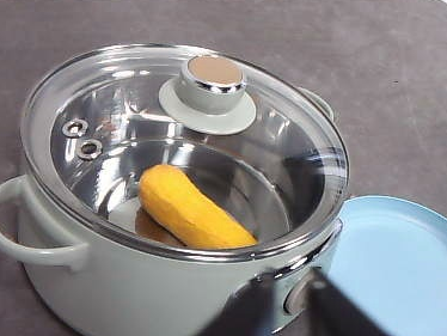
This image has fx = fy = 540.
### Would you say the yellow-orange corn located at (194, 210) is left or right of the gripper?
Easy: left.

### Distance from the jaw tips to the yellow-orange corn located at (194, 210) along the approach axis (centimeters)?
The yellow-orange corn located at (194, 210): 26.2 cm.

